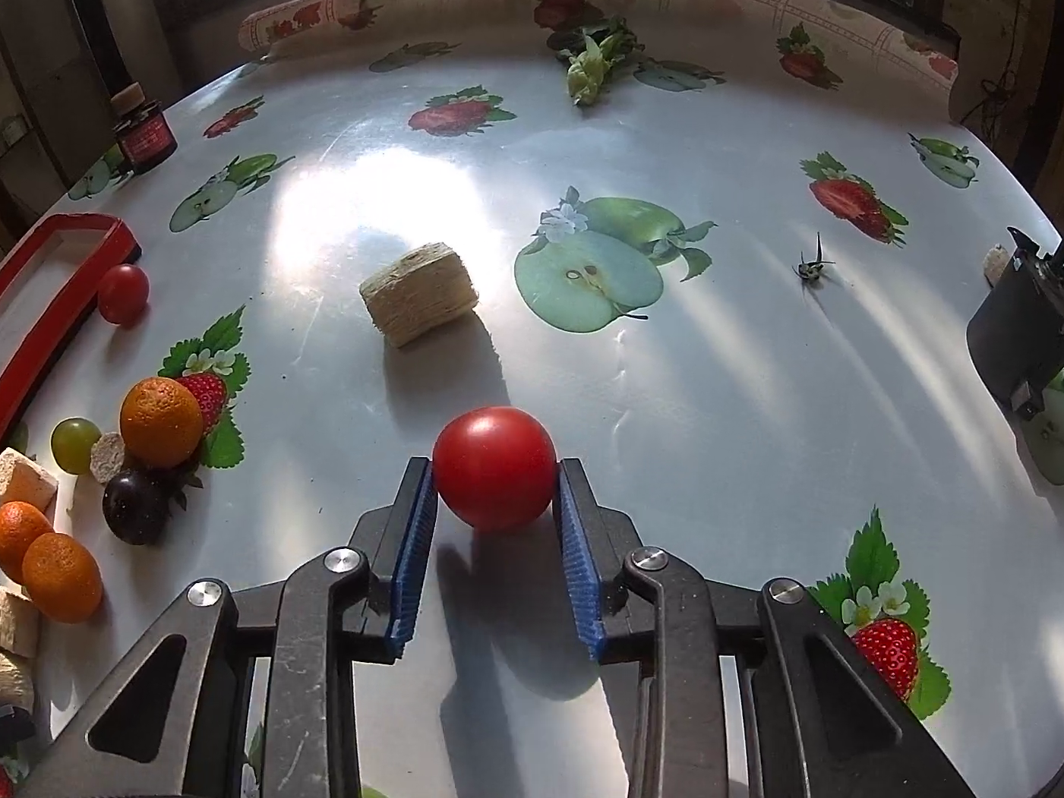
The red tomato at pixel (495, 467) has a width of 31mm.
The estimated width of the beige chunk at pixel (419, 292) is 37mm.
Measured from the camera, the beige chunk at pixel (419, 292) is 159mm away.
